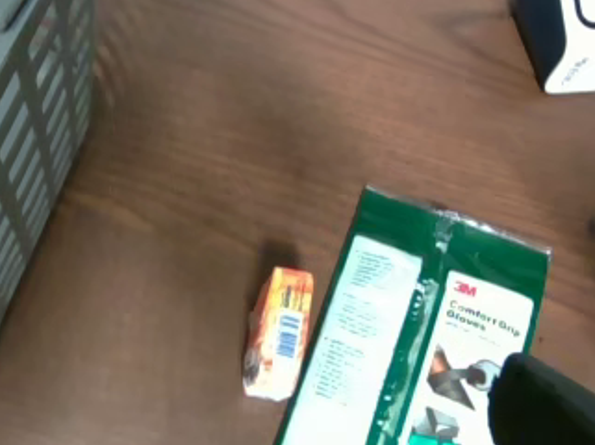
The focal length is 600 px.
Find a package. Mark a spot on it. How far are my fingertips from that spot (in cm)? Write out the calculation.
Where the fingertips would meet: pixel (223, 384), depth ≈ 9.5 cm
Package: pixel (278, 321), depth ≈ 36.3 cm
Forward = object depth - fingertip depth = 36.3 - 9.5 = 26.8 cm
Right of the fingertips ≈ 3.0 cm
Down from the fingertips ≈ 5.7 cm
Total distance = √(forward² + right² + down²) = √(26.8² + 3.0² + 5.7²) = 27.6 cm
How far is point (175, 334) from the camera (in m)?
0.405
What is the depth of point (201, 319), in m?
0.411
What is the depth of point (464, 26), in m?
0.540
